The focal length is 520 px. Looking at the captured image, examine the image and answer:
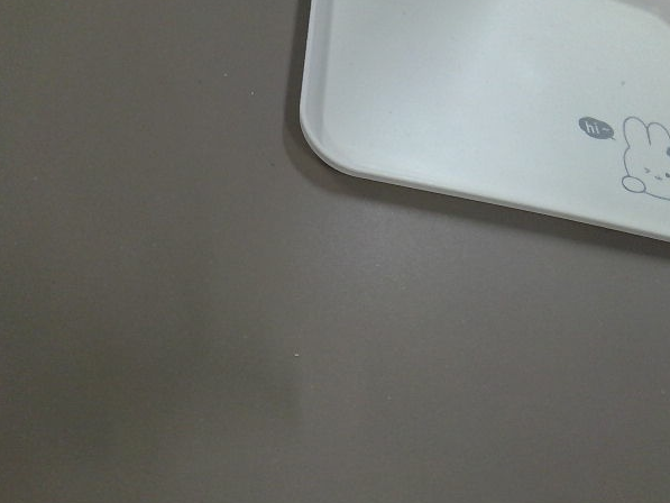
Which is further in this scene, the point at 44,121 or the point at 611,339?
the point at 611,339

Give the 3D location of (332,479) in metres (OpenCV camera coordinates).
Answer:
(-0.001, 0.102, 0.232)

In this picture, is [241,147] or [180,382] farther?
[241,147]

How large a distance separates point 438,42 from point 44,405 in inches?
12.15

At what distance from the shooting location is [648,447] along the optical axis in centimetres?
28.0

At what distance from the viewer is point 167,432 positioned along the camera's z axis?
0.221 m

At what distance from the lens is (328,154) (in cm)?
28.7

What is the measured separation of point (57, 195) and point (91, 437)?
0.112 metres

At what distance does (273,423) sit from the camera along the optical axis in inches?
9.20

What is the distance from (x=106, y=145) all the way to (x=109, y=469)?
152 mm

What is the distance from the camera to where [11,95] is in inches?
10.22

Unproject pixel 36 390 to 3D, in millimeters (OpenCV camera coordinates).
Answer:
(-123, 57, 214)

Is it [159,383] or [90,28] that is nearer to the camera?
[159,383]

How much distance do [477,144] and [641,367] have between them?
162mm

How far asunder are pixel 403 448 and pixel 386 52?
0.237 m

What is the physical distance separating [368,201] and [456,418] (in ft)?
0.402

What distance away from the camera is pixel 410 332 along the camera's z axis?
0.879 feet

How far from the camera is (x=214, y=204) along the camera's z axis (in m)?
0.266

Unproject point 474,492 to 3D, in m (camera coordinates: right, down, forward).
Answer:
(0.066, 0.115, 0.247)

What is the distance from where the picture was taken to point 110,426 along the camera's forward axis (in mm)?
217

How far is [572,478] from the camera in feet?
0.860

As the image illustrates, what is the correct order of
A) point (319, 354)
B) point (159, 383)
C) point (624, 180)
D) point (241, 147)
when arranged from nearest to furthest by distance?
point (159, 383) → point (319, 354) → point (241, 147) → point (624, 180)

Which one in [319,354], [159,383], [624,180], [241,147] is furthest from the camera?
[624,180]
